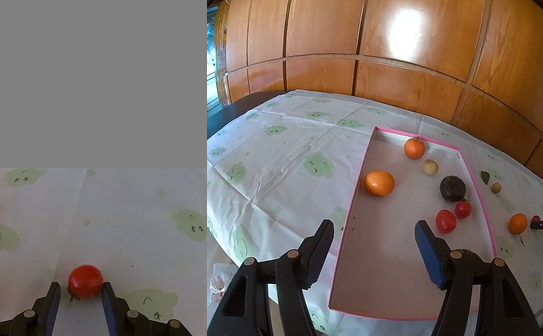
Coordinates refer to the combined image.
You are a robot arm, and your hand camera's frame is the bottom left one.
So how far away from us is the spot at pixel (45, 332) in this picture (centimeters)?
around 6.4 cm
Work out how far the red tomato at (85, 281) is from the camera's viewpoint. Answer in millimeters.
around 110 mm
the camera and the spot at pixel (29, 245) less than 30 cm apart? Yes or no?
yes
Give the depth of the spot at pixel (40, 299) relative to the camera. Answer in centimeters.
around 9.0 cm
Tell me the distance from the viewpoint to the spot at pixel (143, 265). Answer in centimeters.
around 13.8 cm
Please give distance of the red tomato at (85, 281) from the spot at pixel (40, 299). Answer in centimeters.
around 3.7 cm
